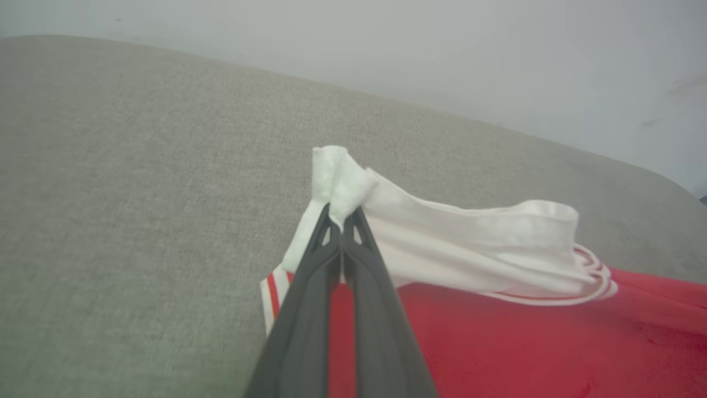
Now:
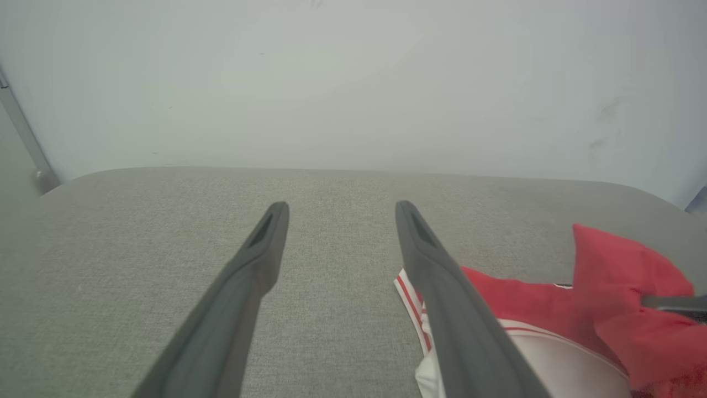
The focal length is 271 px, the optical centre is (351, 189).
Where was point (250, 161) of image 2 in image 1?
[246, 55]
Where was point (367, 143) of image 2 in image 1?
[402, 63]
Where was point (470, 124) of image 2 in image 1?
[533, 67]
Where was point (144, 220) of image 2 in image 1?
[87, 131]
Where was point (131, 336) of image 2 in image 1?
[60, 357]
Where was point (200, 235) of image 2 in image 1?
[178, 173]
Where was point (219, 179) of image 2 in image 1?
[207, 78]
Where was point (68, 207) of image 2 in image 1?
out of view
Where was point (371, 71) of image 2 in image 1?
out of view
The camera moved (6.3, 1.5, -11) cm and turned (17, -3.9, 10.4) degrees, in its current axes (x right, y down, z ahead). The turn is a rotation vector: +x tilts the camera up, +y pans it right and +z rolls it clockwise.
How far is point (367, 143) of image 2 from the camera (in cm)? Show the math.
Same point in image 1: (402, 63)
Lens distortion: small
With the camera's turn undone = (402, 63) rotated by (-17, 3.9, -10.4) degrees = (401, 142)
Disparity in x = 401 − 367 = 34 px
Pixels from centre = 401 − 351 = 50 px
Depth = (focal length × move right − pixels from centre × move ahead) ÷ disparity = (271 × 6.3 − 50 × (-11)) ÷ 34 = (1707.3 − (-550)) ÷ 34 = 2257.3 ÷ 34 = 66.4 cm
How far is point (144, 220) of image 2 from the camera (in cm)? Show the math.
Same point in image 1: (87, 131)
Lens distortion: too large to triangulate
Depth by eye ≈ 31.7 cm
